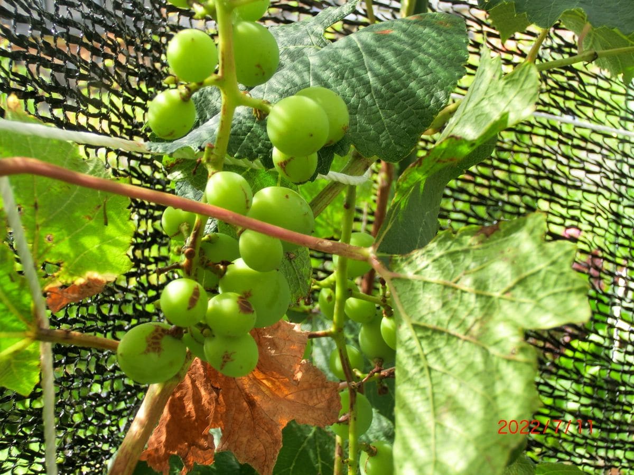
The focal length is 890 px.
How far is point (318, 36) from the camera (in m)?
0.317
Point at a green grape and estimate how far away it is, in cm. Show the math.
Position in the image: (259, 291)
Edge pixels: (227, 268), (285, 311)
Span in pixels = sqrt((285 - 227)^2 + (311 - 268)^2) = 72 px
True span: about 1.9 cm
Depth = focal length * true span / span in pixels = 890 * 1.9 / 72 = 23.5 cm
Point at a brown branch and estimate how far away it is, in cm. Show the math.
Position in the image: (75, 339)
Edge pixels: (35, 332), (118, 345)
Span in pixels = sqrt((118 - 35)^2 + (345 - 332)^2) = 84 px
True span: about 2.2 cm
Depth = focal length * true span / span in pixels = 890 * 2.2 / 84 = 23.3 cm
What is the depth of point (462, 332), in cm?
21.5
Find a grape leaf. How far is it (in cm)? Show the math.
Position in the image: (361, 75)
Edge pixels: (152, 143), (465, 55)
Span in pixels = sqrt((465 - 152)^2 + (143 - 55)^2) = 325 px
True span: about 10.5 cm
Depth = focal length * true span / span in pixels = 890 * 10.5 / 325 = 28.8 cm
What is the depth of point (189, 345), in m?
0.234
